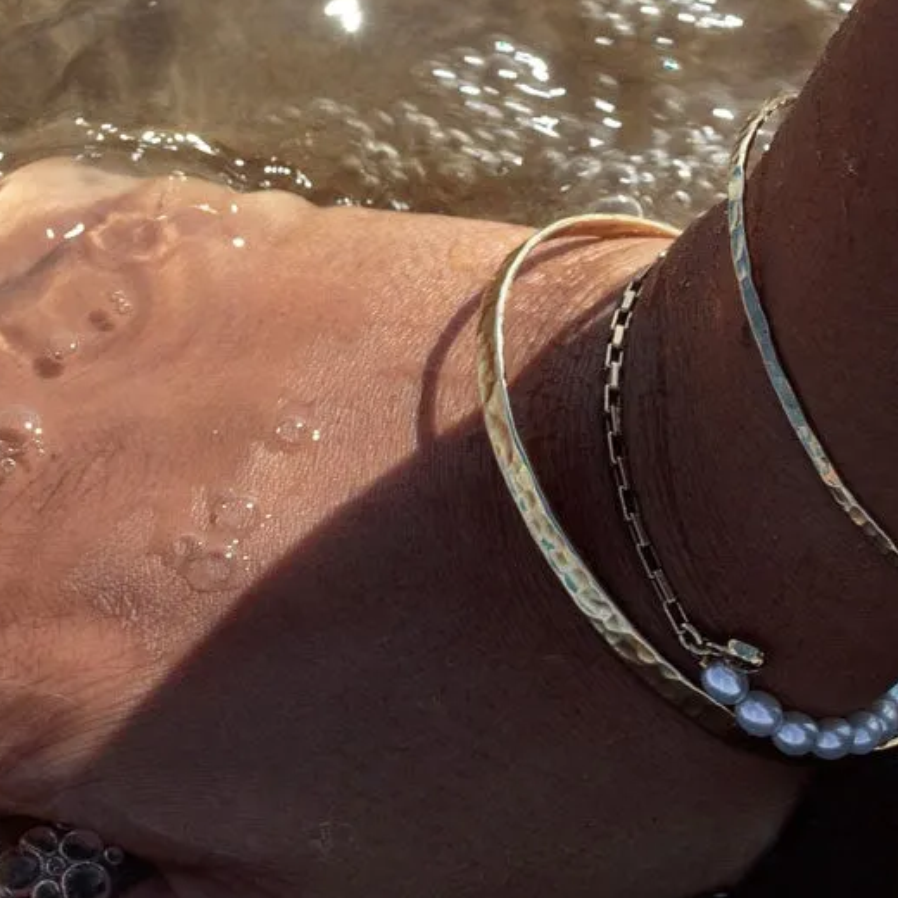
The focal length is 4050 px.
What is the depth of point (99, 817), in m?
0.42
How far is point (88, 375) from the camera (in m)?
0.44
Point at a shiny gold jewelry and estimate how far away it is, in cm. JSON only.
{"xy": [809, 430], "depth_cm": 38.1}
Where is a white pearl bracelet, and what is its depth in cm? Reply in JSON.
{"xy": [819, 733], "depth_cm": 40.4}
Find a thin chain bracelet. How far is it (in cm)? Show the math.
Position in the image: (741, 653)
Opposite edges: (601, 363), (840, 752)
Size in the image = sqrt((840 - 601)**2 + (752 - 363)**2) = 457 px
Real size ~ 4.6 cm
Depth = focal length * real size / size in the image = 4050 * 4.6 / 457 = 40.8 cm
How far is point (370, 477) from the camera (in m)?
0.42
